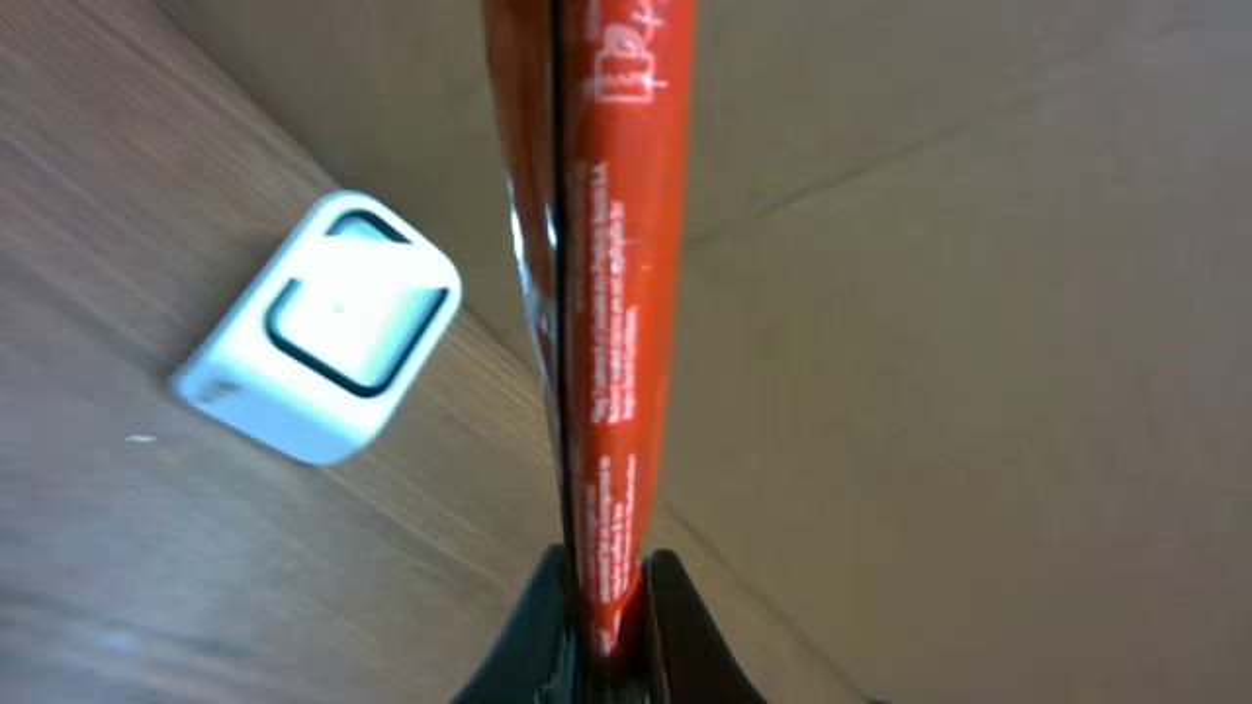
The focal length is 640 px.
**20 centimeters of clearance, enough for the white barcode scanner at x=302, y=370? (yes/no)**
Yes

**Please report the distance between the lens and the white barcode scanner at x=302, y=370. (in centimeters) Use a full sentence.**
The white barcode scanner at x=302, y=370 has a depth from the camera of 29.8 centimeters.

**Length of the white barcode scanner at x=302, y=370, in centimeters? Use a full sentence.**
The actual length of the white barcode scanner at x=302, y=370 is close to 13.5 centimeters.

